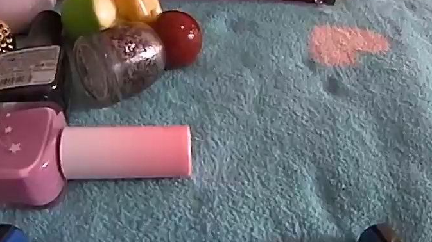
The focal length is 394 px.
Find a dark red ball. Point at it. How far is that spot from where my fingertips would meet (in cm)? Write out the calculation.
Where the fingertips would meet: pixel (196, 226), depth ≈ 12.9 cm
Dark red ball: pixel (180, 37), depth ≈ 16.6 cm
Forward = object depth - fingertip depth = 16.6 - 12.9 = 3.7 cm
Right of the fingertips ≈ -0.7 cm
Down from the fingertips ≈ -7.1 cm
Total distance = √(forward² + right² + down²) = √(3.7² + (-0.7)² + (-7.1)²) = 8.0 cm
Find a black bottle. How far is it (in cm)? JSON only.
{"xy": [30, 70], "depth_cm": 14.5}
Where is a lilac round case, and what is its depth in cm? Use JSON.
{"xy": [13, 2], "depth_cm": 18.8}
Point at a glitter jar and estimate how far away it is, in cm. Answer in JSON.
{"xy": [120, 57], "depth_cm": 14.7}
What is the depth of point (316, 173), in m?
0.131
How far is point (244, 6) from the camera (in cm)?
22.4
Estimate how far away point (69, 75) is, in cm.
16.3
